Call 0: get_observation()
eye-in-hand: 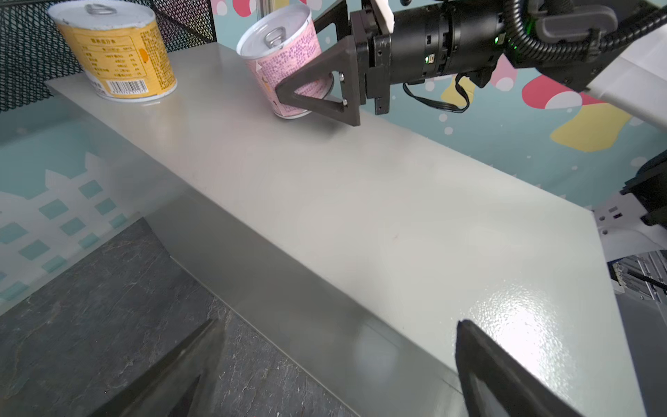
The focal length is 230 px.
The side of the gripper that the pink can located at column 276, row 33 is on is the left.
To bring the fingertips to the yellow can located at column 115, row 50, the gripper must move 19.4 cm to the left, 10.6 cm up and 18.1 cm forward.
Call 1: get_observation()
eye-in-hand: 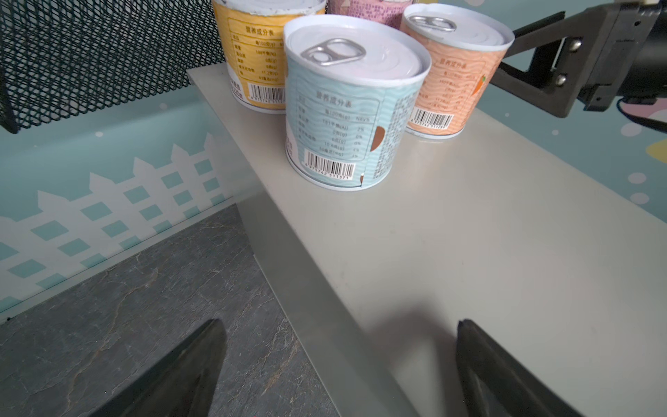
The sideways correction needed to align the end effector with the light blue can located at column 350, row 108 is 0.7 cm to the right.
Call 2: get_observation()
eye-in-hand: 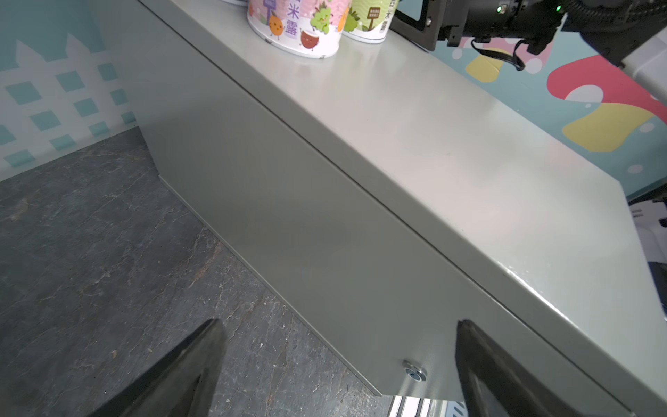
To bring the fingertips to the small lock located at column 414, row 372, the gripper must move 8.1 cm to the right, 16.9 cm down and 8.0 cm forward.
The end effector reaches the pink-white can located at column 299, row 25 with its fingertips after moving 2.4 cm to the left, 11.7 cm up and 13.2 cm forward.
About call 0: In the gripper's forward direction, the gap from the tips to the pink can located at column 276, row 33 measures 18.9 cm.
